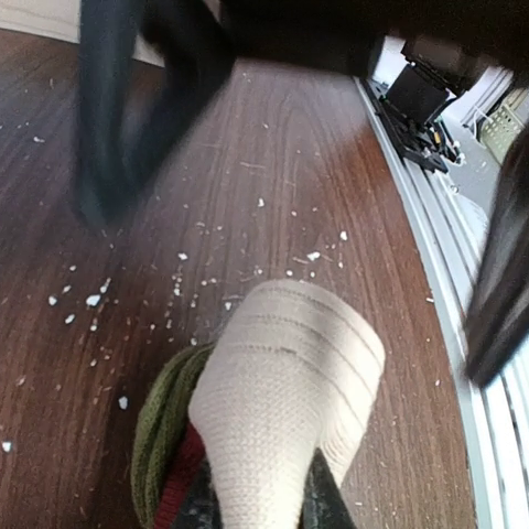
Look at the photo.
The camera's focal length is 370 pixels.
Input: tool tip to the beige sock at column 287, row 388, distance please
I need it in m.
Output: 0.03
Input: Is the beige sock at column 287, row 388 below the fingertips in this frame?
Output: no
